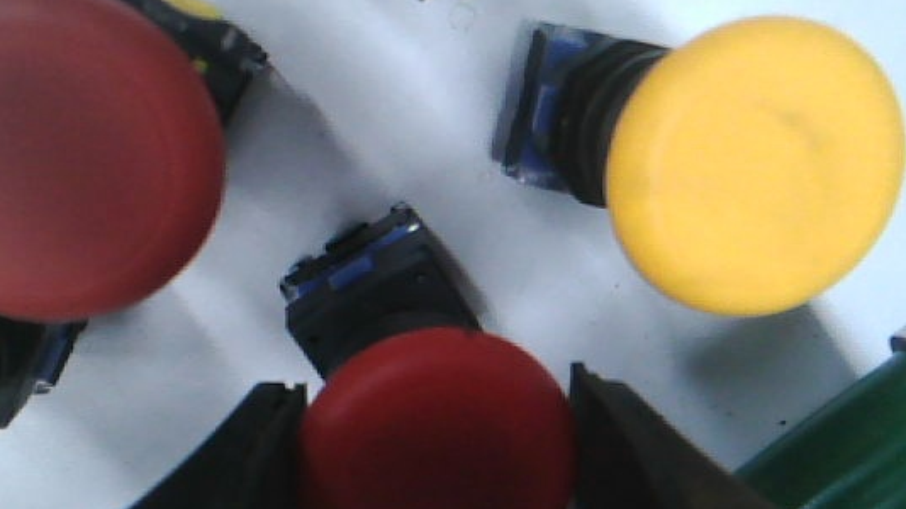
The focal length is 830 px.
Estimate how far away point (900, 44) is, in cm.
18.1
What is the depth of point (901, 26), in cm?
18.0
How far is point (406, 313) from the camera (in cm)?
15.3
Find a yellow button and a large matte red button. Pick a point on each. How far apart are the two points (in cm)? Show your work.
Yellow button: pixel (755, 167), depth ≈ 10.4 cm
Large matte red button: pixel (56, 153), depth ≈ 9.2 cm
Difference across the image ≈ 8.1 cm
Depth difference = 10.4 − 9.2 = 1.2 cm
Distance = √(difference across the image² + depth difference²) = √(8.1² + 1.2²) = 8.2 cm
